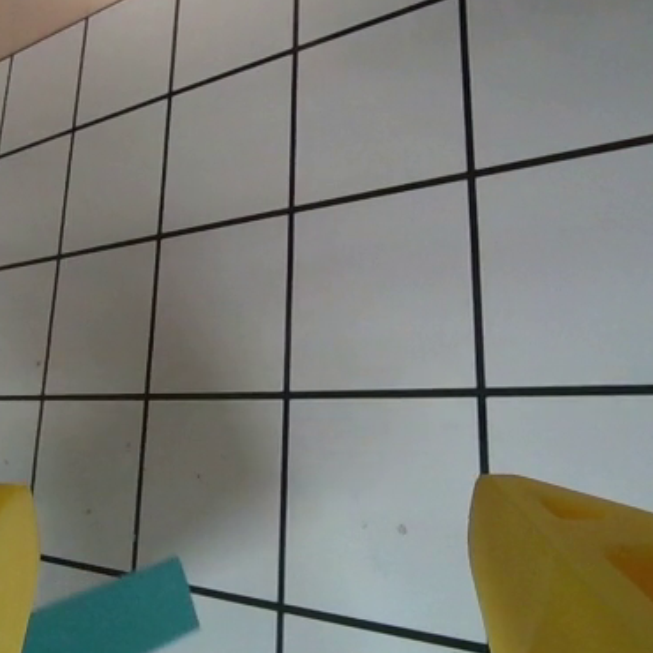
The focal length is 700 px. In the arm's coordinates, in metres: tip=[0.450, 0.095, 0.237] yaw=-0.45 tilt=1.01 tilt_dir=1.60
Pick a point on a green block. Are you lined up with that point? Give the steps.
Green block: pixel (99, 630)
Spot straight below the gripper: (603, 527)
Error right in the picture ≈ -0.154 m
Error up in the picture ≈ -0.033 m
Picture right, in the arm's axes = (cos(yaw), sin(yaw)) = (cos(-0.45), sin(-0.45)) = (0.900, -0.435)
Picture up, in the arm's axes = (-sin(yaw), cos(yaw)) = (0.435, 0.900)
Move = error right · picture right + error up · picture up = -0.154 · (0.900, -0.435) + (-0.033) · (0.435, 0.900) = (-0.153, 0.037) m
New position = tip + move = (0.450, 0.095) + (-0.153, 0.037) = (0.297, 0.132) m
Distance to move = √((-0.153)² + 0.037²) = 0.157 m
Lined up (within 0.02 m)? 0.157 ≥ 0.02, so no
